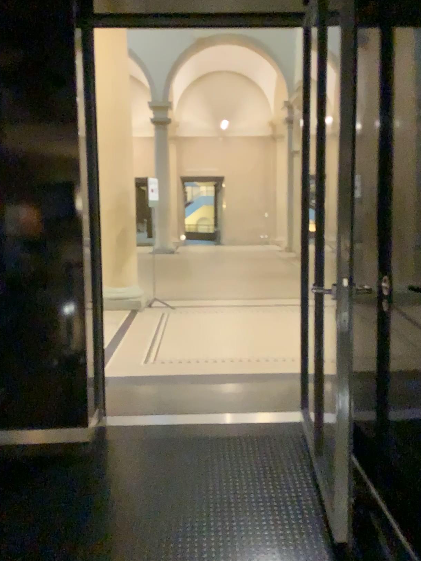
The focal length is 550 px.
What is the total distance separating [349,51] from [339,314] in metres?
1.01

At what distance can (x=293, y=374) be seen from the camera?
4.55 m

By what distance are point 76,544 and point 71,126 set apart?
7.01 feet

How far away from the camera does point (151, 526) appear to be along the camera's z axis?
8.31ft

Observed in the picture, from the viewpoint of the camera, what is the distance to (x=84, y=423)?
3.34 metres

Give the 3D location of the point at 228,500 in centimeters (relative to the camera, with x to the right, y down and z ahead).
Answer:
(9, 108, 273)

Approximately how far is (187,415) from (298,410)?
740mm

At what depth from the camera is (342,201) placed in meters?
2.08

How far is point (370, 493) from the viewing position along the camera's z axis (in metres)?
2.29

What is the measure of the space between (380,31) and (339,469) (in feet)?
5.72

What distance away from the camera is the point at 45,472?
2960mm

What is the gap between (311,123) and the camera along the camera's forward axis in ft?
9.90

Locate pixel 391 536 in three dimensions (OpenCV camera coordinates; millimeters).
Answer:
(732, 1036, 2251)

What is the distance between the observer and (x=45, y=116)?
308 cm

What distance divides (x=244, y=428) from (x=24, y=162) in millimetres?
2074

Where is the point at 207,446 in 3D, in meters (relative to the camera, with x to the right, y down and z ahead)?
(-0.01, 0.97, 3.26)

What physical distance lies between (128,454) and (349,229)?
1.89m

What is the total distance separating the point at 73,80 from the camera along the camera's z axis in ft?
10.0
